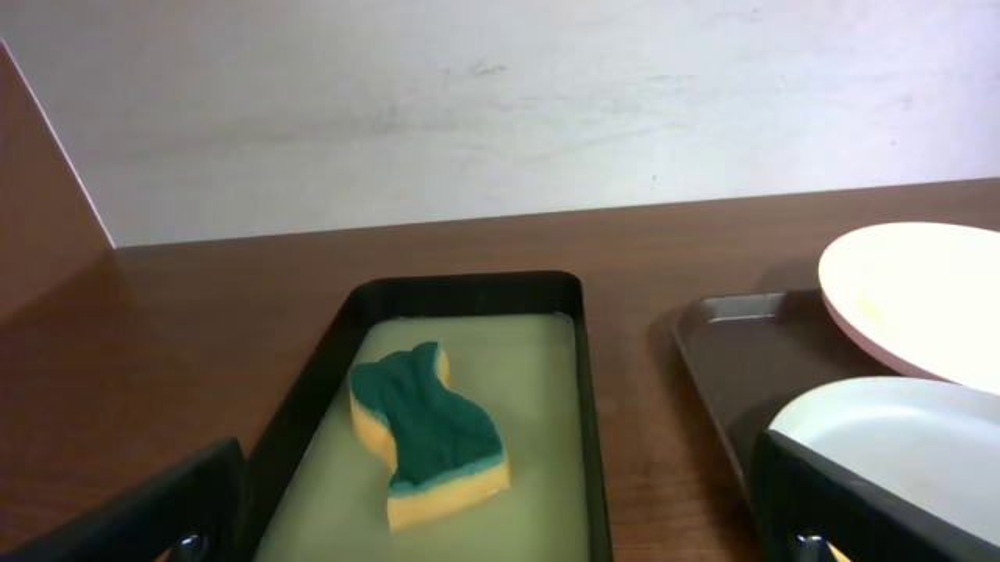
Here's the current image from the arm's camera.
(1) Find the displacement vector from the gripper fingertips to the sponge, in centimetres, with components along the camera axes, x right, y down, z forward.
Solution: (-4.4, 4.8, 19.0)
